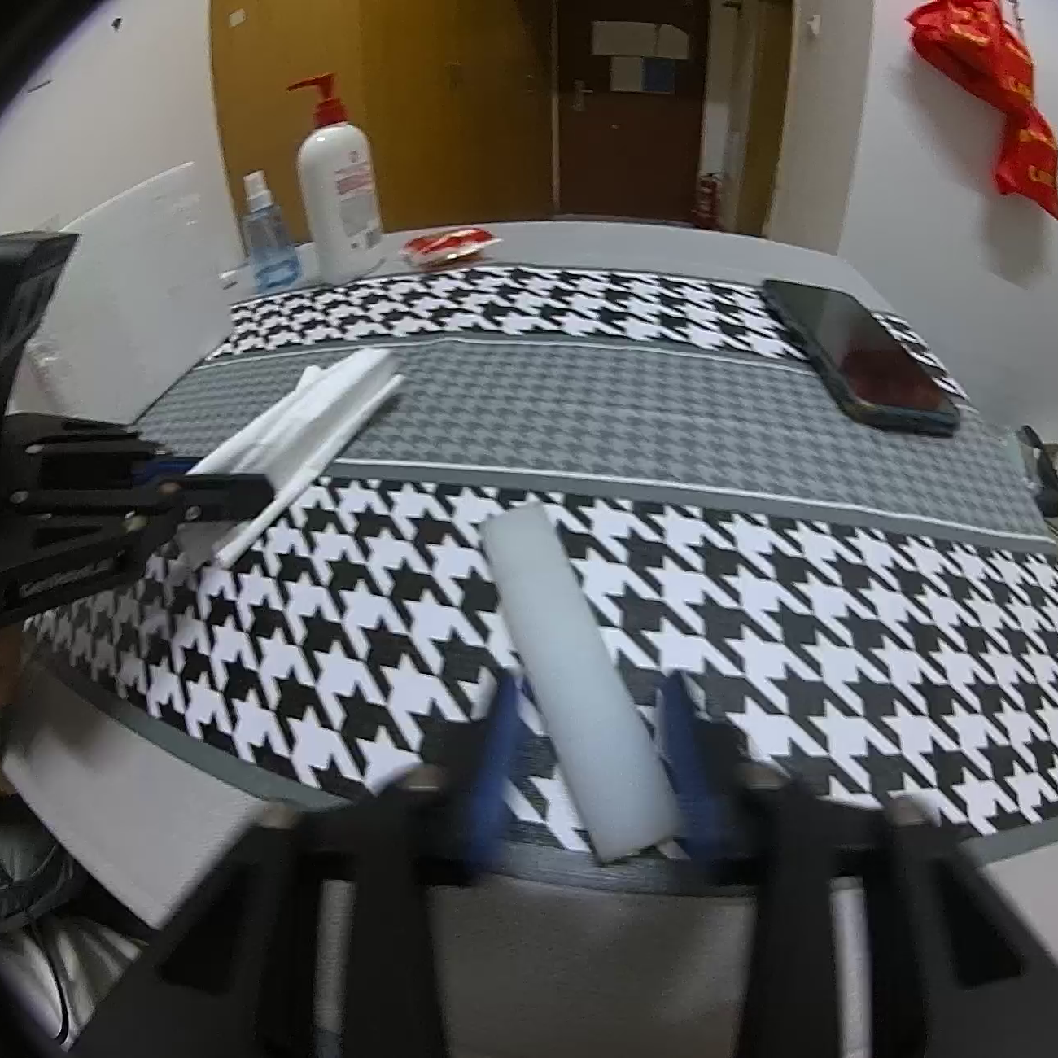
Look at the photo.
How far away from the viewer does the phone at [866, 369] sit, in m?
The camera is 0.226 metres from the phone at [866, 369].
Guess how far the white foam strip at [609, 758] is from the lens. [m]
Depth: 0.113 metres.
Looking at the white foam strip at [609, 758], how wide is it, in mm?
Around 22 millimetres, I'd say.
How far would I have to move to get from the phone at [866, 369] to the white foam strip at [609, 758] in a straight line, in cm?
The distance is about 23.6 centimetres.
